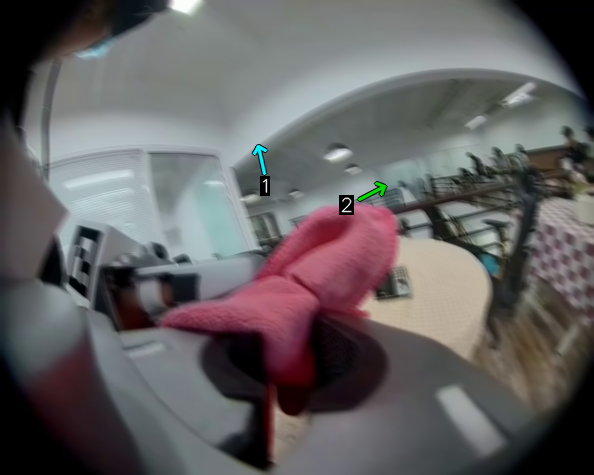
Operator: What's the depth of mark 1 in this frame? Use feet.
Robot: 5.4 feet or so.
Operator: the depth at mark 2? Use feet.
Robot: Its depth is about 21.3 feet.
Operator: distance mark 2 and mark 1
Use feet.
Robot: Roughly 23.6 feet.
